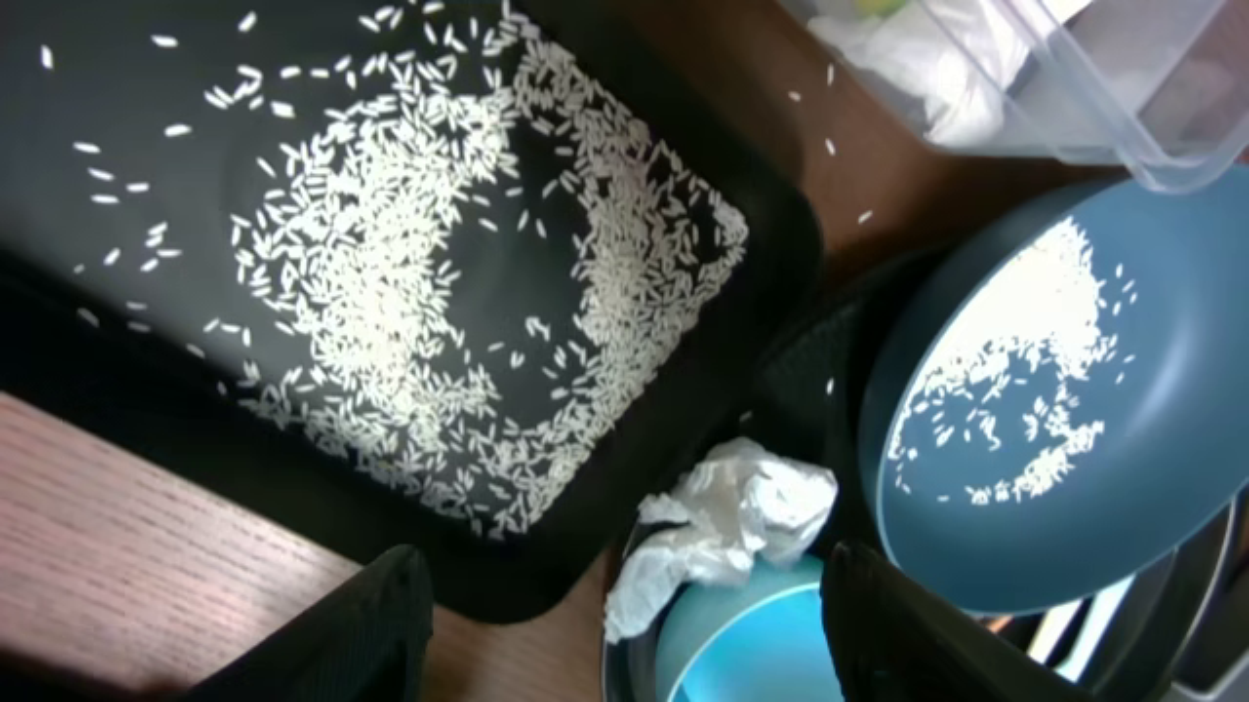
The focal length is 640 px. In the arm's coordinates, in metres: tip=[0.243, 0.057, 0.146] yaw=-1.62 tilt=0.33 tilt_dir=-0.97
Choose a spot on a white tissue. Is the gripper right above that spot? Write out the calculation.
White tissue: pixel (752, 498)
Spot straight below the gripper: (520, 343)
Gap right in the picture: about 0.084 m
Gap up in the picture: about -0.059 m
Picture right, in the arm's axes = (cos(yaw), sin(yaw)) = (cos(-1.62), sin(-1.62)) = (-0.049, -0.999)
Picture up, in the arm's axes = (-sin(yaw), cos(yaw)) = (0.999, -0.049)
Move = gap right * picture right + gap up * picture up = 0.084 * (-0.049, -0.999) + (-0.059) * (0.999, -0.049) = (-0.063, -0.081) m
Target = tip + move = (0.243, 0.057) + (-0.063, -0.081) = (0.180, -0.024) m
Distance to move = sqrt((-0.063)^2 + (-0.081)^2) = 0.103 m
Lined up (within 0.02 m)? 0.103 >= 0.02, so no
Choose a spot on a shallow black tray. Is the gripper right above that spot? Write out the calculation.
Shallow black tray: pixel (123, 383)
Spot straight below the gripper: (520, 343)
Gap right in the picture: about -0.125 m
Gap up in the picture: about -0.003 m
Picture right, in the arm's axes = (cos(yaw), sin(yaw)) = (cos(-1.62), sin(-1.62)) = (-0.049, -0.999)
Picture up, in the arm's axes = (-sin(yaw), cos(yaw)) = (0.999, -0.049)
Move = gap right * picture right + gap up * picture up = -0.125 * (-0.049, -0.999) + (-0.003) * (0.999, -0.049) = (0.003, 0.125) m
Target = tip + move = (0.243, 0.057) + (0.003, 0.125) = (0.246, 0.182) m
Distance to move = sqrt(0.003^2 + 0.125^2) = 0.125 m
Lined up (within 0.02 m)? 0.125 >= 0.02, so no
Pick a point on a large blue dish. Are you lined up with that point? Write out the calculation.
Large blue dish: pixel (1011, 556)
Spot straight below the gripper: (520, 343)
Gap right in the picture: about 0.229 m
Gap up in the picture: about -0.115 m
Picture right, in the arm's axes = (cos(yaw), sin(yaw)) = (cos(-1.62), sin(-1.62)) = (-0.049, -0.999)
Picture up, in the arm's axes = (-sin(yaw), cos(yaw)) = (0.999, -0.049)
Move = gap right * picture right + gap up * picture up = 0.229 * (-0.049, -0.999) + (-0.115) * (0.999, -0.049) = (-0.126, -0.223) m
Target = tip + move = (0.243, 0.057) + (-0.126, -0.223) = (0.117, -0.166) m
Distance to move = sqrt((-0.126)^2 + (-0.223)^2) = 0.256 m
Lined up (within 0.02 m)? 0.256 >= 0.02, so no
